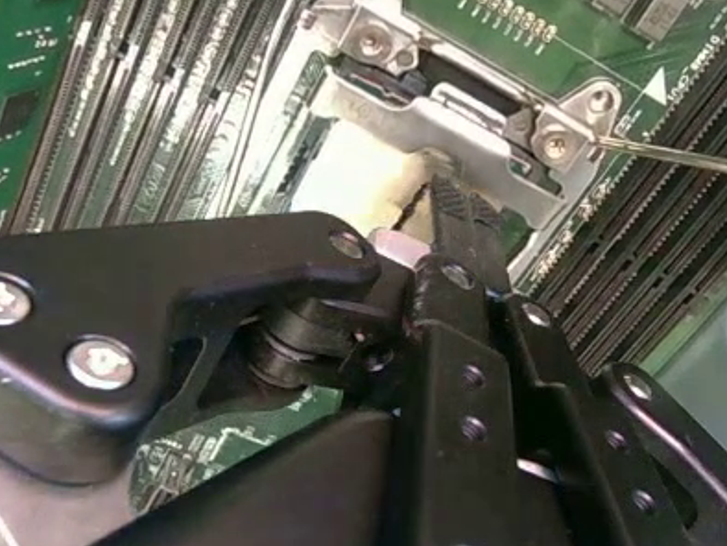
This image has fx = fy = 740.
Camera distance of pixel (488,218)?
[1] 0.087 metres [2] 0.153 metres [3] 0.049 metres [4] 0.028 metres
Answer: 2
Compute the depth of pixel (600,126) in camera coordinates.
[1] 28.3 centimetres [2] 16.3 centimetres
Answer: 2
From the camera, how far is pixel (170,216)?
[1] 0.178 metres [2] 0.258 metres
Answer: 1
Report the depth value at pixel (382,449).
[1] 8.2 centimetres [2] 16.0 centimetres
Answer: 1
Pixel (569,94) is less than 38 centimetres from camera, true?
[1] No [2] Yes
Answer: 2
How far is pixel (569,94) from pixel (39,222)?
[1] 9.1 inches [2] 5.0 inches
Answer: 2
